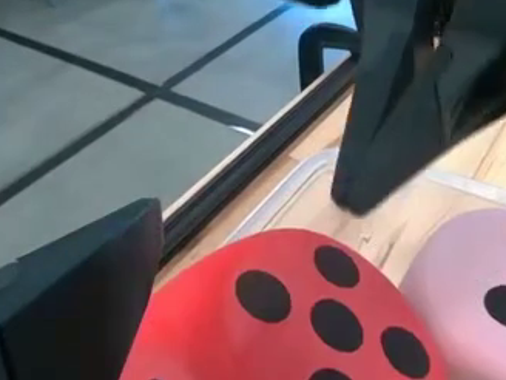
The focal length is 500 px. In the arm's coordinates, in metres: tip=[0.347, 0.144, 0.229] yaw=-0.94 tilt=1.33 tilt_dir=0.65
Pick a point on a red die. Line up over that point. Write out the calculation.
Red die: pixel (273, 328)
Where the gripper would land: (357, 348)
Offset right in the image: about -0.021 m
Offset up in the image: about 0.000 m
Image right, in the arm's axes = (cos(yaw), sin(yaw)) = (cos(-0.94), sin(-0.94)) = (0.590, -0.808)
Image up, in the arm's axes = (-sin(yaw), cos(yaw)) = (0.808, 0.590)
Move = offset right * image right + offset up * image up = -0.021 * (0.590, -0.808) + 0.000 * (0.808, 0.590) = (-0.012, 0.017) m
Goal = tip + move = (0.347, 0.144) + (-0.012, 0.017) = (0.335, 0.161) m
Length of the move = sqrt((-0.012)^2 + 0.017^2) = 0.021 m
Lined up already (within 0.02 m)? 0.021 >= 0.02, so no
